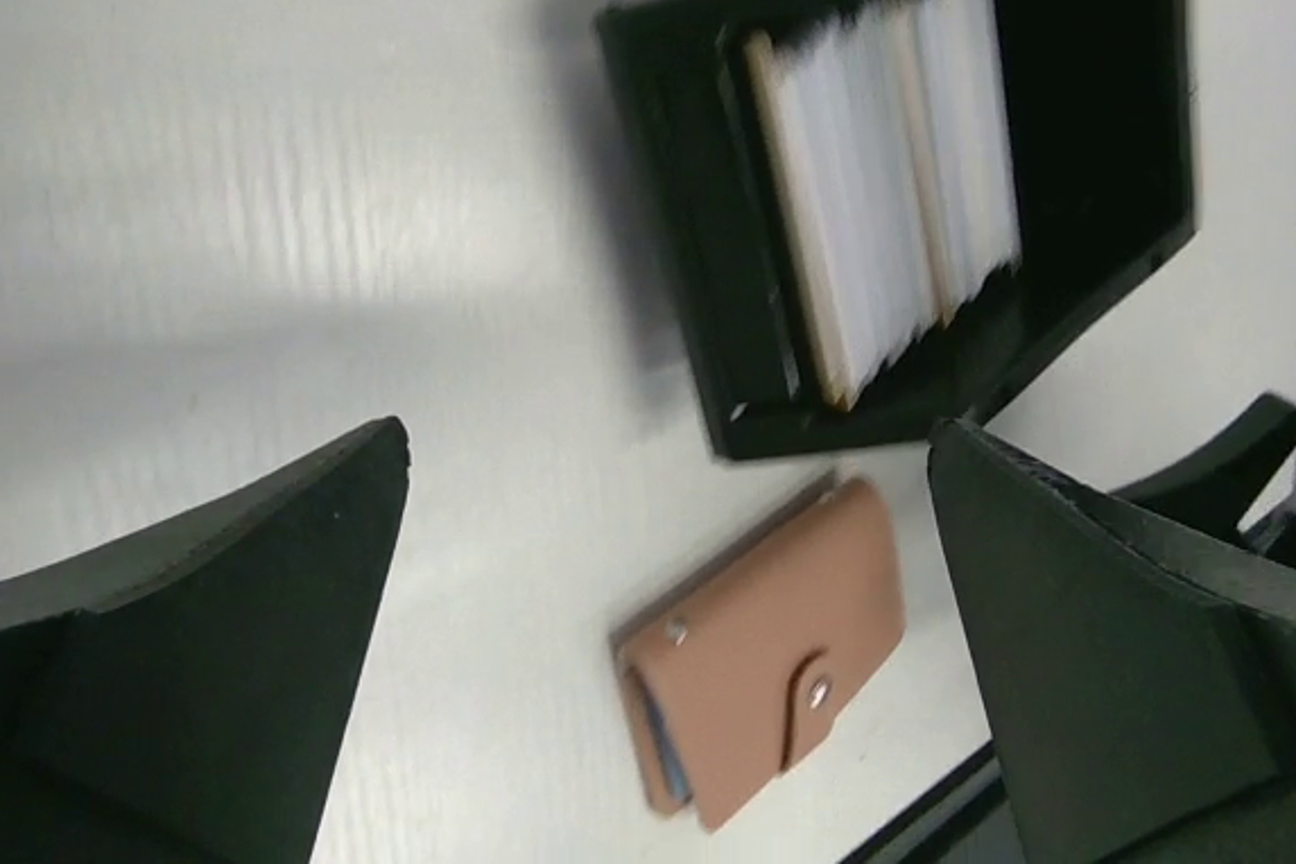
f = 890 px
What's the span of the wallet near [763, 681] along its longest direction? 10.9 cm
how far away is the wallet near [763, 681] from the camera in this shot 27.2 cm
